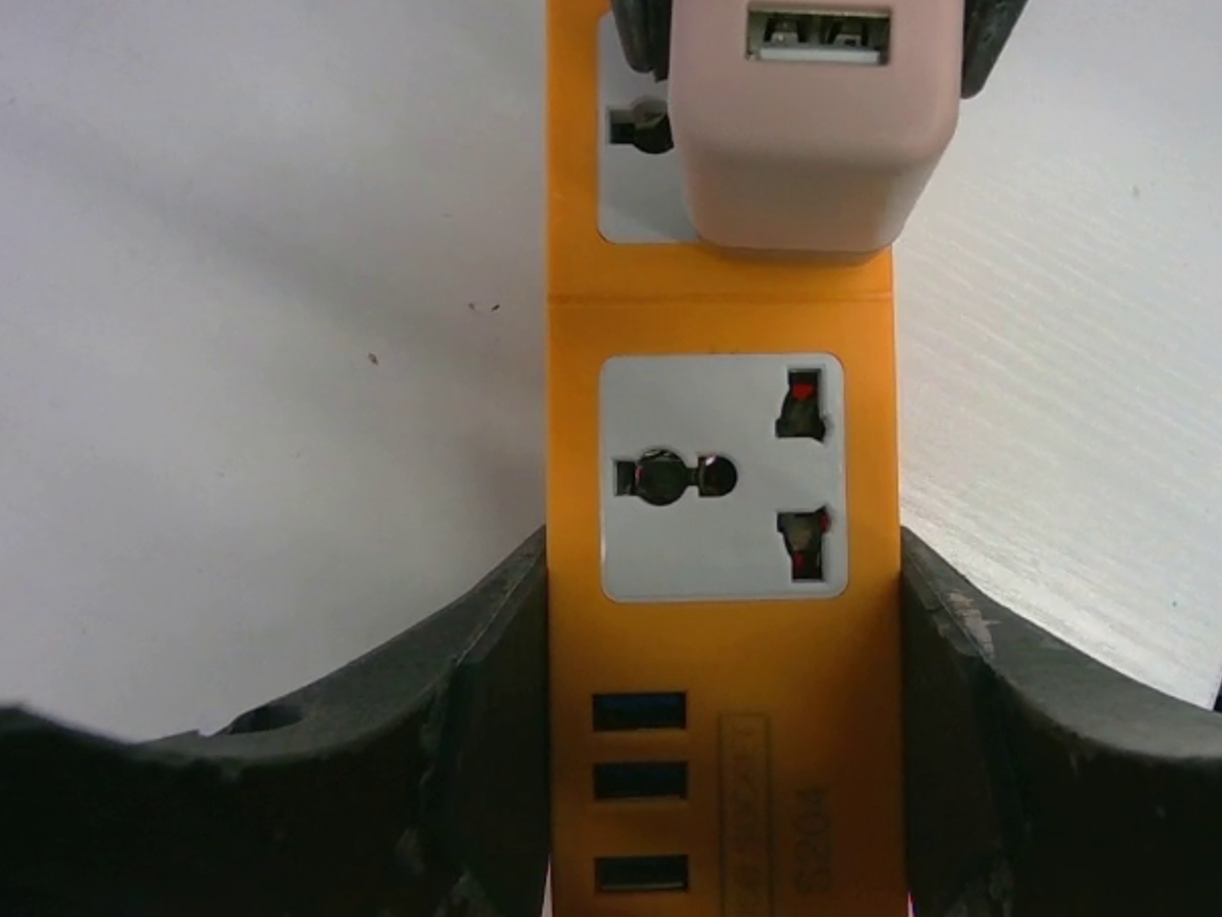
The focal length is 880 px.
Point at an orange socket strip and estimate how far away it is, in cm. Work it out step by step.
Position in the image: (731, 695)
Edges: (548, 435), (894, 430)
Size in the image = √((894 - 548)² + (435 - 430)²) = 346 px
Actual size ≈ 4.6 cm
Distance = focal length × actual size / size in the image = 880 × 4.6 / 346 = 11.7 cm
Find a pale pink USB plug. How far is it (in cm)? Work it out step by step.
Position in the image: (814, 29)
Edges: (670, 101), (957, 101)
Size in the image = 957 - 670 = 287 px
Actual size ≈ 2.6 cm
Distance = focal length × actual size / size in the image = 880 × 2.6 / 287 = 8.0 cm
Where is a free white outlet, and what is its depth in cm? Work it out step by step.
Position in the image: (707, 543)
Edges: (601, 477), (844, 477)
Size in the image = 844 - 601 = 243 px
Actual size ≈ 3.2 cm
Distance = focal length × actual size / size in the image = 880 × 3.2 / 243 = 11.6 cm
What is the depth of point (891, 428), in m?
0.118
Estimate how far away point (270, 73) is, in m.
0.171
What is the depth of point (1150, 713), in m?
0.073
